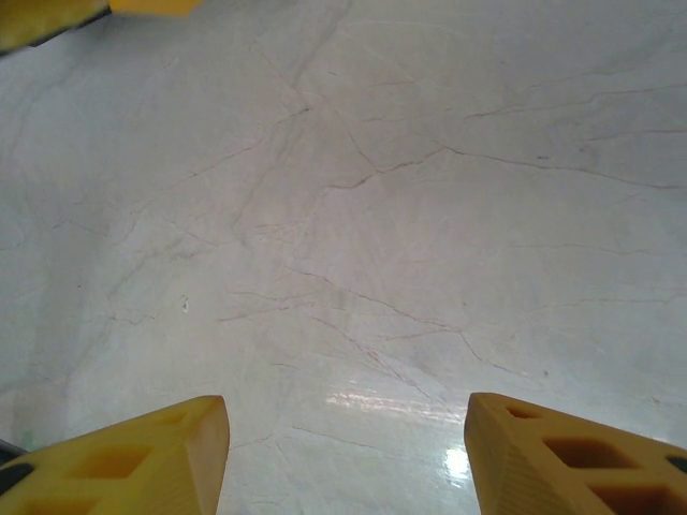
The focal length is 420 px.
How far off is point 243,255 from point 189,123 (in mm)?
99

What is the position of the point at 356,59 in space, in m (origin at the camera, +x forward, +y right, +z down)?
(0.217, 0.009, -0.103)

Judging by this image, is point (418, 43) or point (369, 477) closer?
point (418, 43)

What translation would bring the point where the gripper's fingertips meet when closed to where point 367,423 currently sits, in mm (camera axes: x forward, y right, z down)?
(135, 14, 54)

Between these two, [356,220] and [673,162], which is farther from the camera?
[356,220]

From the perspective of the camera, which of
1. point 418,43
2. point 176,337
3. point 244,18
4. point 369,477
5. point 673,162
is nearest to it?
point 673,162

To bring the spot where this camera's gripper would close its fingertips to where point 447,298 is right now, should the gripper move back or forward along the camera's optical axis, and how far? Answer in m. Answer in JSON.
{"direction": "forward", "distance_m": 0.109}

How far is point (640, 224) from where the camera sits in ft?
0.528

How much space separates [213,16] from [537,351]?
268mm

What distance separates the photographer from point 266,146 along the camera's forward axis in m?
0.250

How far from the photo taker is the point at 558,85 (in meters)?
0.172

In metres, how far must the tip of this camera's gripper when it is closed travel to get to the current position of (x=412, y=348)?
0.125

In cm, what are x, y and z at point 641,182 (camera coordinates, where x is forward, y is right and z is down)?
(16.0, 11.6, -2.9)

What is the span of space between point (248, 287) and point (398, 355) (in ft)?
0.345

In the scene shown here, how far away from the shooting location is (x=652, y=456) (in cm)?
6.3

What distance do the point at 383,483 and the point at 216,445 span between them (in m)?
0.170

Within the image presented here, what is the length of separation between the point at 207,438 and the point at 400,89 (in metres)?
0.181

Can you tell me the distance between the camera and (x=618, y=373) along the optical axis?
6.60 inches

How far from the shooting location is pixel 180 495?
0.224 feet

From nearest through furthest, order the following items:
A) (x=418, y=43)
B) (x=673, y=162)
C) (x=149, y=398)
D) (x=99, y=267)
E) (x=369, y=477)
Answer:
(x=673, y=162) < (x=418, y=43) < (x=369, y=477) < (x=149, y=398) < (x=99, y=267)

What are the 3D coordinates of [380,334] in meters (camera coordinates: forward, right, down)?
(0.221, 0.022, 0.039)

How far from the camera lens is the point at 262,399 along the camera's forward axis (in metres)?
0.266

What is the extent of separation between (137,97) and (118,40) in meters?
0.049

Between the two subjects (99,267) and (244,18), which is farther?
(99,267)

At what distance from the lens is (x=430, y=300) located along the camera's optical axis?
206 mm

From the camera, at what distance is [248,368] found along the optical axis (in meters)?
0.270

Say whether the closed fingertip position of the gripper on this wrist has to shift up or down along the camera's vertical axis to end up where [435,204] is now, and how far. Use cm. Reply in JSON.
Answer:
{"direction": "up", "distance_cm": 6.1}
